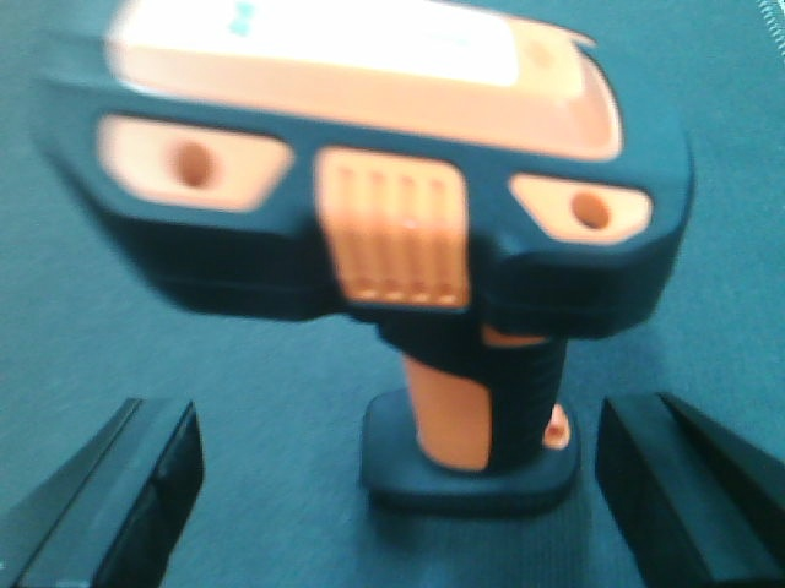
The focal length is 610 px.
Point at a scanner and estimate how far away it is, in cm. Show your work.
Location: (405, 183)
Edge pixels: (80, 197), (659, 293)
Apparent size = sqrt((659 - 80)**2 + (293 - 197)**2) = 587 px
Physical size ~ 8.0 cm
Depth = focal length * physical size / apparent size = 610 * 8.0 / 587 = 8.3 cm
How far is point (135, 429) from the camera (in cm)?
9.4
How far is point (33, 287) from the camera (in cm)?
32.6
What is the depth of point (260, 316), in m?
0.093
